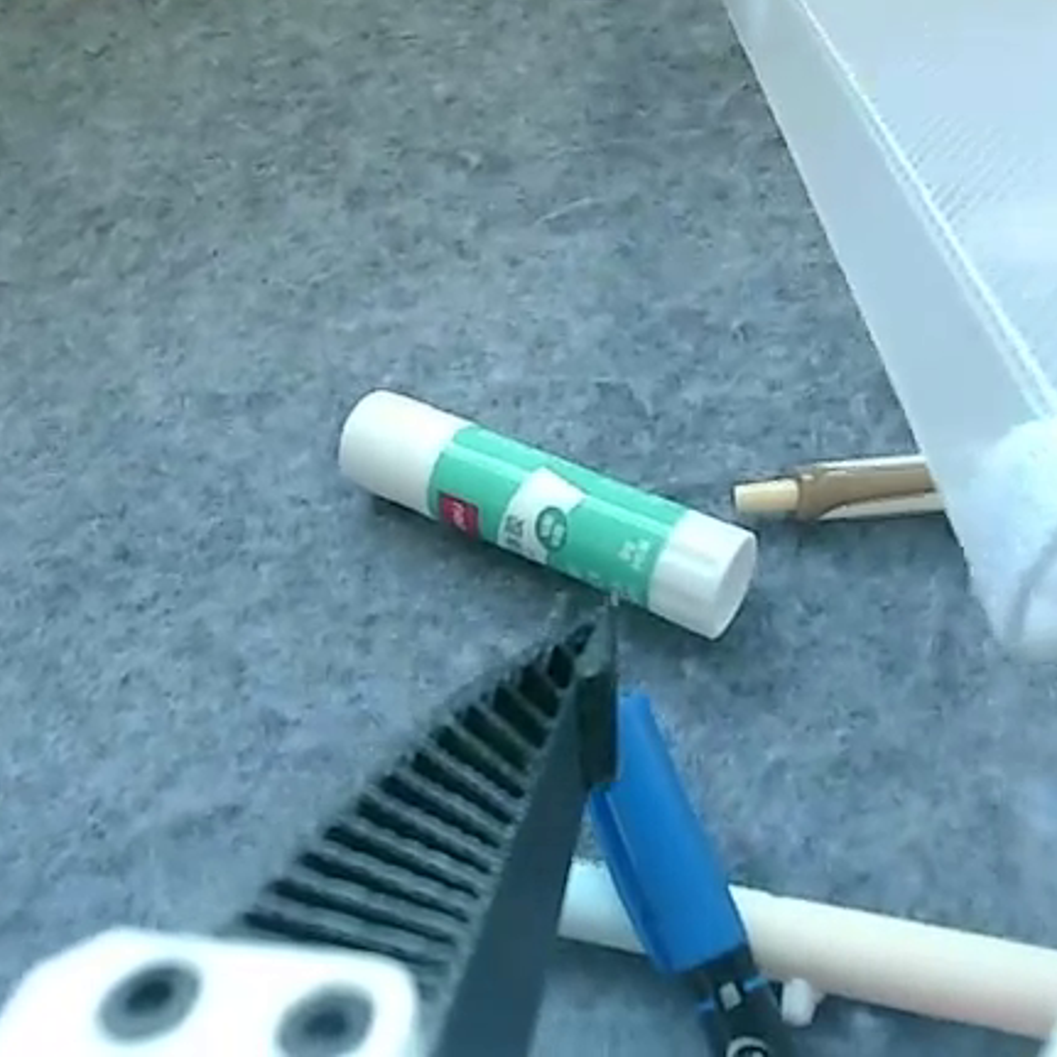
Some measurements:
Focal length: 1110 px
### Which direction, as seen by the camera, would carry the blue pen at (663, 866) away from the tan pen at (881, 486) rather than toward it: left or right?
left

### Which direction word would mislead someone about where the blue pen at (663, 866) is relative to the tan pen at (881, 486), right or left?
right

